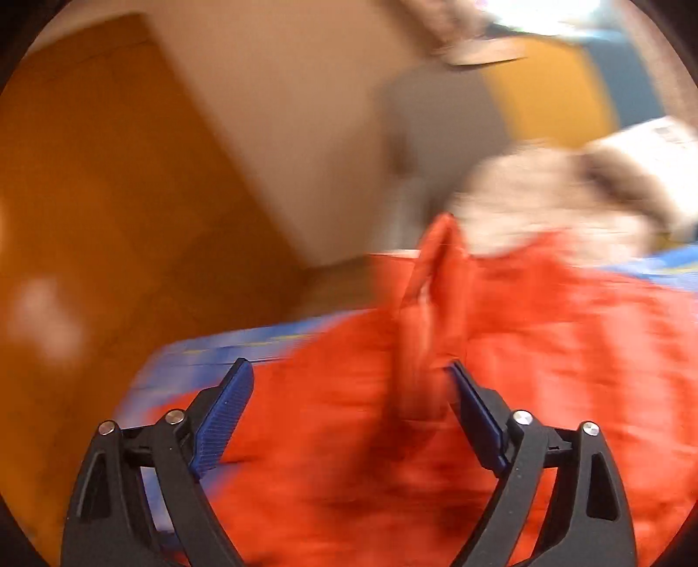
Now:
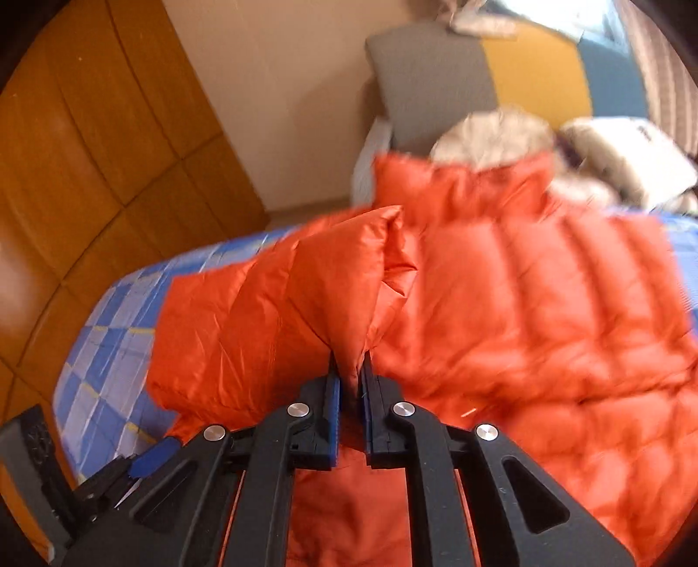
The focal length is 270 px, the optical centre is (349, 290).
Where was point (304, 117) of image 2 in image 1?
[332, 176]
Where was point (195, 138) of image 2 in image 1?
[227, 205]
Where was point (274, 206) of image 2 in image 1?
[314, 265]
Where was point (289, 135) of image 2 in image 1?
[320, 195]
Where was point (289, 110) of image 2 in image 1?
[316, 170]
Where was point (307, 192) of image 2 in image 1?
[344, 250]
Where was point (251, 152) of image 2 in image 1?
[286, 214]
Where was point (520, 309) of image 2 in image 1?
hidden
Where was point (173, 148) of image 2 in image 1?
[207, 217]
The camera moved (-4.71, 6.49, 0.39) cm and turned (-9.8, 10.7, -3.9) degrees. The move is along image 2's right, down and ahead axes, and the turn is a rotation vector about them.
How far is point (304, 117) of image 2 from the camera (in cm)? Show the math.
In image 1: (332, 176)
Lens distortion: too large to triangulate
Depth by eye ≈ 118.5 cm
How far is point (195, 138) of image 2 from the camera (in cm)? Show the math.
In image 1: (227, 205)
Lens distortion: too large to triangulate
Depth by eye ≈ 102.6 cm
